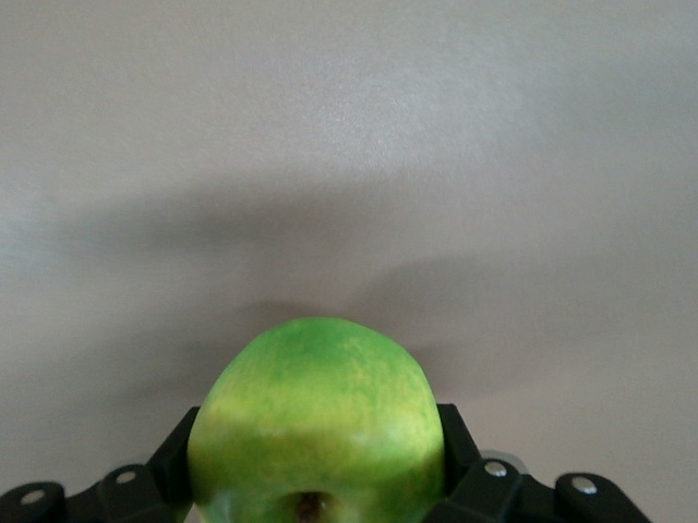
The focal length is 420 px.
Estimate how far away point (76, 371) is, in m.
0.21
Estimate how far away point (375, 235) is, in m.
0.20
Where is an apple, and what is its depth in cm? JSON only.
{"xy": [316, 429], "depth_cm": 11.1}
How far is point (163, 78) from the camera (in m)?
0.18
